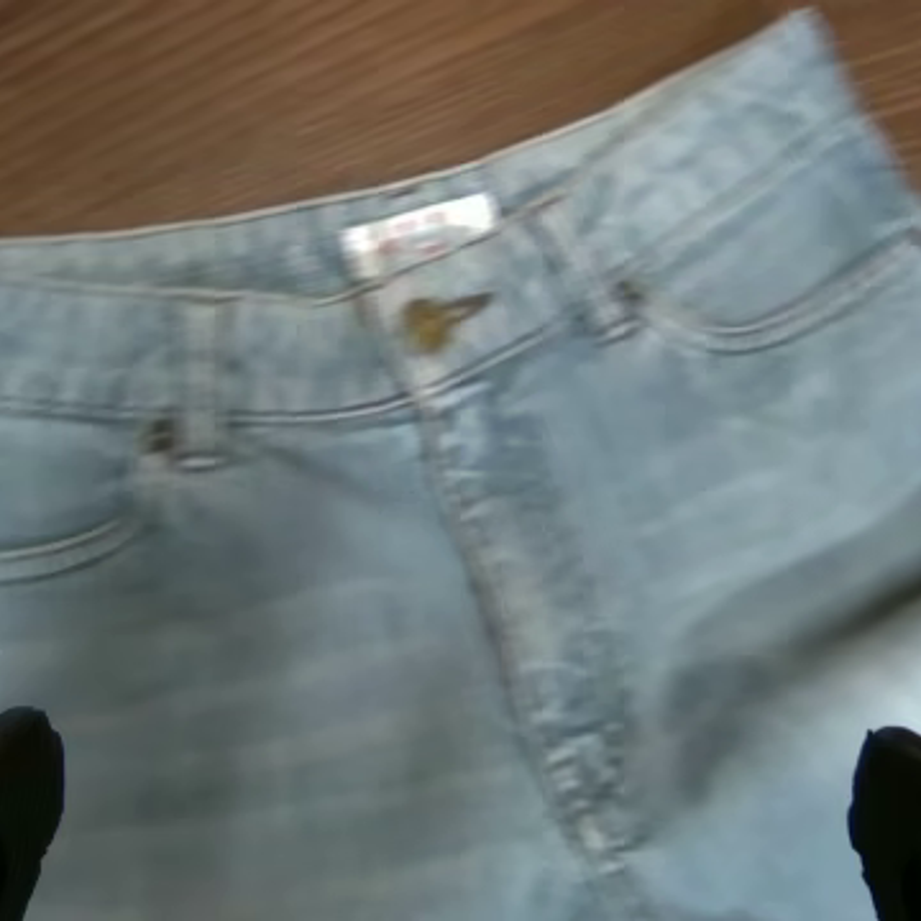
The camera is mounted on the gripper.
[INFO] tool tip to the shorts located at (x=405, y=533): 7.3 in.
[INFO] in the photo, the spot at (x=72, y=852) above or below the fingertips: Below.
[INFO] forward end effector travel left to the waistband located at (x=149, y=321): 7.6 in.
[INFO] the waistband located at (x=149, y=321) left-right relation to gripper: Left.
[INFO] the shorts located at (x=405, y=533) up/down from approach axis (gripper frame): Down by 2.8 in.
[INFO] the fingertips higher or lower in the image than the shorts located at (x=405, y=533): Lower.
